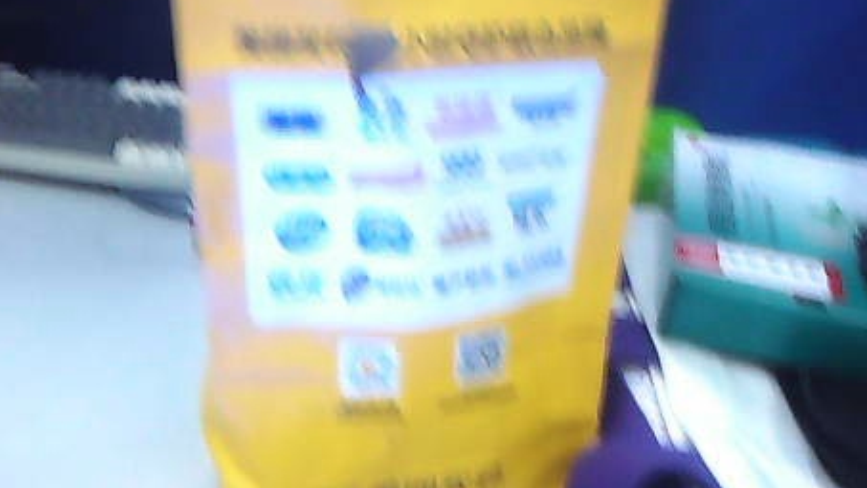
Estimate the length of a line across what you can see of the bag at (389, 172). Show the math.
Real size ≈ 14.7 cm
Edge pixels: (192, 167), (632, 179)
Apparent size = sqrt((632 - 192)^2 + (179 - 167)^2) = 440 px
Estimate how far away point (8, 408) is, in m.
0.422
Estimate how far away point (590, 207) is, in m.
0.301
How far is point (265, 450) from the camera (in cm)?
30.8
